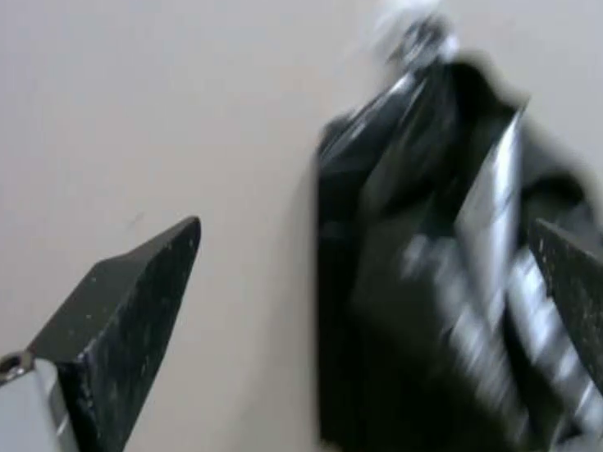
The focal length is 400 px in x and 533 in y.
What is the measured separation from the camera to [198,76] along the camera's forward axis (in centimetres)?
46.3

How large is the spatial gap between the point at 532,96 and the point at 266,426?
492mm

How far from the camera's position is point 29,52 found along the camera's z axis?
0.434 metres

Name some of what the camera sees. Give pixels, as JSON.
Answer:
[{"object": "black bags", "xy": [422, 287]}]

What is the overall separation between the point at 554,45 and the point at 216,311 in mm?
528

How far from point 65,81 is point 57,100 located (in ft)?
0.055

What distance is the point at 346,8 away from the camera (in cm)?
48.6

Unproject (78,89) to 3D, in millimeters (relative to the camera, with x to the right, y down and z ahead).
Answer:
(-234, -108, 444)

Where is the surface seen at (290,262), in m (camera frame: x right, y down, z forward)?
(-0.012, 0.035, 0.503)

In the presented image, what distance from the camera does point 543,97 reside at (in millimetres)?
543

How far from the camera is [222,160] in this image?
477mm

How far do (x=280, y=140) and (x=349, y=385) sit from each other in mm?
238

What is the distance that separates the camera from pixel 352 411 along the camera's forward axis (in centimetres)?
49.4

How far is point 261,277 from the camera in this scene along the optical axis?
1.636 feet

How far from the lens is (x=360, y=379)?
1.585 ft
